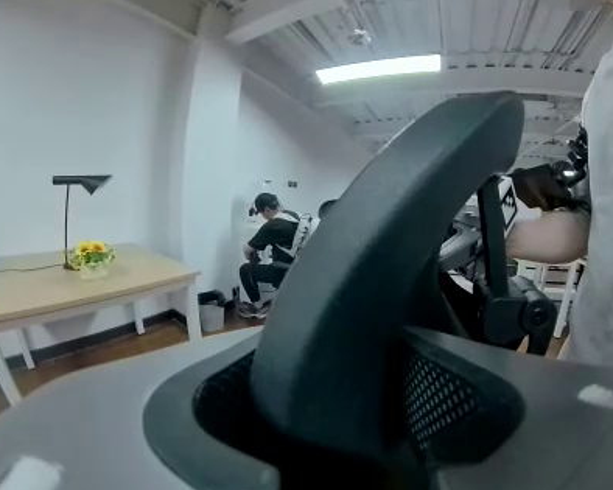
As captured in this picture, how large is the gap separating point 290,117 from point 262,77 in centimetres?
78.2

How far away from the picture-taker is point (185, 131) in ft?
5.447

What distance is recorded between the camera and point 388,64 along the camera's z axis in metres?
1.592

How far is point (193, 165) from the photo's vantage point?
1776 mm

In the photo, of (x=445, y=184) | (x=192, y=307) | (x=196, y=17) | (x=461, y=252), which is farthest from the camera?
(x=196, y=17)

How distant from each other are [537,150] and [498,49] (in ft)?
11.502

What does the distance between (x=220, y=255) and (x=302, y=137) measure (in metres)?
2.290

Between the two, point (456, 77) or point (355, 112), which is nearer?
point (456, 77)

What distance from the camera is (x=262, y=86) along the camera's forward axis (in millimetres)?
2522

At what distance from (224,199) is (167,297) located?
102.8cm

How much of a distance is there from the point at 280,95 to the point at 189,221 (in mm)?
2186

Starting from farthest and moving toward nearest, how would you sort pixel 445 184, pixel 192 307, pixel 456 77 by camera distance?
pixel 456 77
pixel 192 307
pixel 445 184

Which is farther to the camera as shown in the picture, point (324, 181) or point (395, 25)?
point (324, 181)

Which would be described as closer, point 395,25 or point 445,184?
point 445,184

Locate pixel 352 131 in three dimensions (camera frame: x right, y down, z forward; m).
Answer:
(1.017, -2.578, 4.842)

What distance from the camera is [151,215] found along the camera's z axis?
5.830 feet

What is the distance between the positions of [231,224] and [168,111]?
1.168 meters

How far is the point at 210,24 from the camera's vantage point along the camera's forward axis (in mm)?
1502

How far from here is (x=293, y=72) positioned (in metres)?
2.789

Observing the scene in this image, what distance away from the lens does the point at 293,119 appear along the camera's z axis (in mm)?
3143

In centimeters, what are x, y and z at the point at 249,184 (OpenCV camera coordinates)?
(-68.1, -71.0, 268.9)

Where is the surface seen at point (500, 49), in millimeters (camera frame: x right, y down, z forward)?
(2147, -2170, 1554)

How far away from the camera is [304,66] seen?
2652 millimetres
